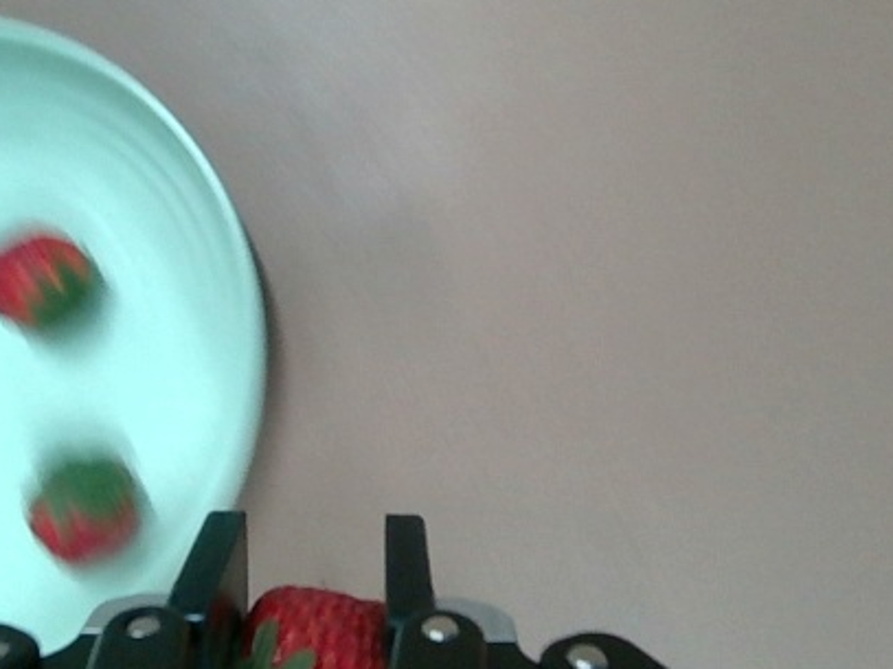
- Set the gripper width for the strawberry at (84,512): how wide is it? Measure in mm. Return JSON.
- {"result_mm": 31}
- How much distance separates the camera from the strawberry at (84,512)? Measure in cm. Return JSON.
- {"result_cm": 24.4}
